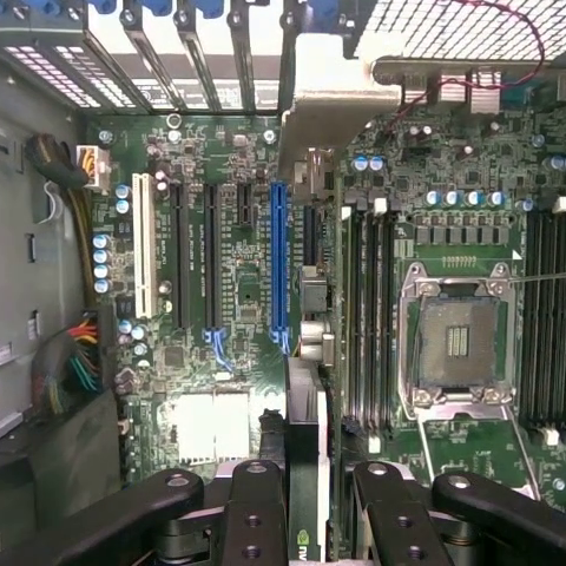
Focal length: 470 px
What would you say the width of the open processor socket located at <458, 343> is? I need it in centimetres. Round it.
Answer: 7 centimetres
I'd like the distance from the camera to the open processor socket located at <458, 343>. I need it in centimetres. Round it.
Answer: 30 centimetres
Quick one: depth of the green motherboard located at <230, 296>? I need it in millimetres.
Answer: 291 millimetres
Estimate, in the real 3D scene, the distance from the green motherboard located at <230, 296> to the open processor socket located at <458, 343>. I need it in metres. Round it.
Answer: 0.15 metres
